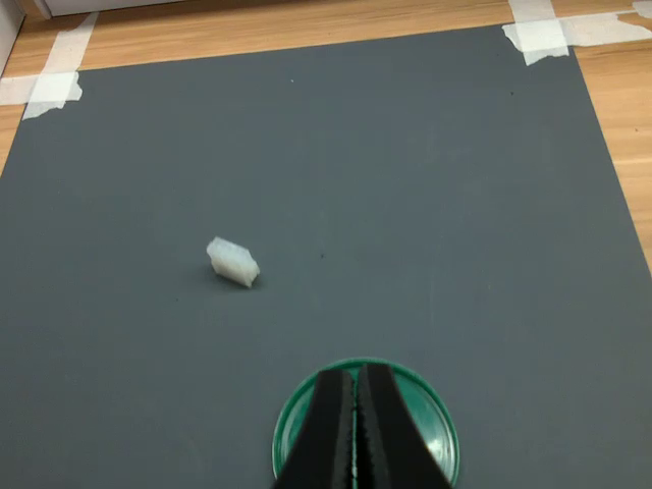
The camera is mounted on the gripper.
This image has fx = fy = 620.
From where the picture was taken, point (x=76, y=146) is about 43.6 centimetres away.
distance from point (x=484, y=320) to point (x=625, y=87) is roughly 19.2 centimetres
The range from the camera to point (x=621, y=50) is 41.9 centimetres.
The depth at point (x=625, y=87) is 40.0 centimetres.
